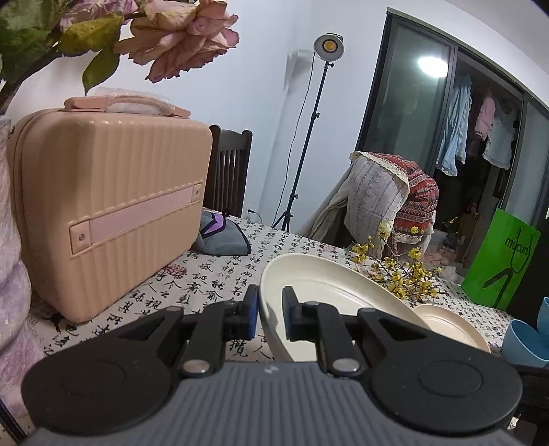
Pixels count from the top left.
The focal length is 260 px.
Please report the distance between the lens and the surface at (458, 82). Use metres. No need to be exact. Digits only.
=> 1.88
How far is the held plate at pixel (337, 289) away from the surface at (357, 32) (metres)? No need to be exact. Digits only.
=> 2.09
Which of the surface at (259, 260) and the held plate at pixel (337, 289) is at the greater distance from the camera?
=> surface at (259, 260)
